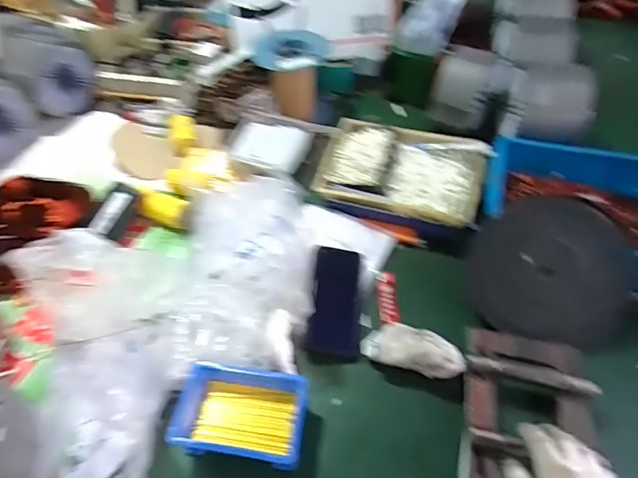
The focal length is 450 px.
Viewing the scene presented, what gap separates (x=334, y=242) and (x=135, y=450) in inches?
15.55

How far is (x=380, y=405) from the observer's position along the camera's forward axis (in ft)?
1.908

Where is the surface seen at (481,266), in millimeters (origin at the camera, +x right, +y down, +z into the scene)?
(238, 39, 661)

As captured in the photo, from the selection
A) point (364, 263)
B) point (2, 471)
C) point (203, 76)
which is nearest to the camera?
point (2, 471)

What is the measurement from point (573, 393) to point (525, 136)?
16.69 inches

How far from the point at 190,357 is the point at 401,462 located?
0.959ft

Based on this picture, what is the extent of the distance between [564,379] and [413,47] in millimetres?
646

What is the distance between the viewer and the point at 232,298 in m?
0.619

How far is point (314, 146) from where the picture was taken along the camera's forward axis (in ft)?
2.903

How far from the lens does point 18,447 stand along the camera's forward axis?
1.574ft

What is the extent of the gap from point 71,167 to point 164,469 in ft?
2.067

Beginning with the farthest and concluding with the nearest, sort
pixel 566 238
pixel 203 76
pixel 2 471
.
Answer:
pixel 203 76, pixel 566 238, pixel 2 471

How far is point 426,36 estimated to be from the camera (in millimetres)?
859

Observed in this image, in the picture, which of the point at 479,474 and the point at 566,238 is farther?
the point at 566,238

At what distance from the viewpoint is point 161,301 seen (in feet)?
1.957

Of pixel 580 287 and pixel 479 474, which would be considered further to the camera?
pixel 580 287

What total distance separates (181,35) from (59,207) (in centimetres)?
59.8

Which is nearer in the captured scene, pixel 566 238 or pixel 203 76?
pixel 566 238

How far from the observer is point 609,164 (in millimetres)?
800

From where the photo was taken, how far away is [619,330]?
2.020ft

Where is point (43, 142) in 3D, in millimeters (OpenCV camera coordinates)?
(-607, -214, 961)

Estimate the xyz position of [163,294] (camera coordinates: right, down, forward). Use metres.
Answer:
(-0.208, 0.074, 0.593)

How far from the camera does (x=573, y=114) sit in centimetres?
72.3
